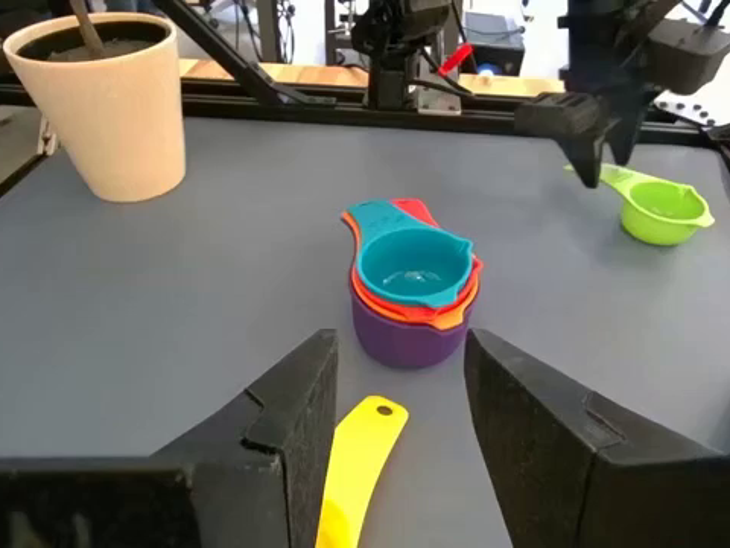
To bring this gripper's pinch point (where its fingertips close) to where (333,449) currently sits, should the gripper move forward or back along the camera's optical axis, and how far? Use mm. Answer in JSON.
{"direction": "forward", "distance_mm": 162}

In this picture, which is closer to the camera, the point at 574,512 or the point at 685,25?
the point at 574,512

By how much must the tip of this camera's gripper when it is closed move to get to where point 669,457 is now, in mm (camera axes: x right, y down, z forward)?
(25, 3, -51)

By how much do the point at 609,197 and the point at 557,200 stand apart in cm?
5.2

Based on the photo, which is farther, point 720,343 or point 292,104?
point 292,104

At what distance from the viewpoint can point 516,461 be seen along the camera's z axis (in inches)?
3.19

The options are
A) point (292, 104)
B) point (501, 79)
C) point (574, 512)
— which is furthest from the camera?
point (501, 79)

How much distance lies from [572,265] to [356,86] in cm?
40.7

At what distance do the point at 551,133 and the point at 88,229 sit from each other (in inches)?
15.78

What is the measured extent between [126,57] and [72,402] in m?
0.262

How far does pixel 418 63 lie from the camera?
57.3 centimetres

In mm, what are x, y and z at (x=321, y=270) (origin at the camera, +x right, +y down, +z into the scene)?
(-35, -3, 400)

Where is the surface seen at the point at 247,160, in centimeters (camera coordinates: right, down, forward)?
(-12.7, -12.3, 53.6)

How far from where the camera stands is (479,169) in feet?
1.692

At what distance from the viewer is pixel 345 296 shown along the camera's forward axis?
14.89 inches

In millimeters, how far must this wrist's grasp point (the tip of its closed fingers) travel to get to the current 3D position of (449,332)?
190

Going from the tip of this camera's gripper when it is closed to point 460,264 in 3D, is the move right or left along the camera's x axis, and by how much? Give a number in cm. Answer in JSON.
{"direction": "right", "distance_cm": 4.8}

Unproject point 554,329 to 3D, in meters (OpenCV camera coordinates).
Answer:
(0.135, 0.040, 0.351)

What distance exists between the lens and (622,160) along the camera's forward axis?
1.489 feet

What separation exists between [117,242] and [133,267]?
41mm

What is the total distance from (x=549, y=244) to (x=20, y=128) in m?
0.674

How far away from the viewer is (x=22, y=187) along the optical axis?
0.496 metres

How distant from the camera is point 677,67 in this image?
0.339m

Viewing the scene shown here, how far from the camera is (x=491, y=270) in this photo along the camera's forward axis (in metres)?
0.398

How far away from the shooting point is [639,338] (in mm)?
343

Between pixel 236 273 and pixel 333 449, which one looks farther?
pixel 236 273

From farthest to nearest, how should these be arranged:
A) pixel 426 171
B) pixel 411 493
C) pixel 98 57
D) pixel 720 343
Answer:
pixel 426 171 > pixel 98 57 > pixel 720 343 > pixel 411 493
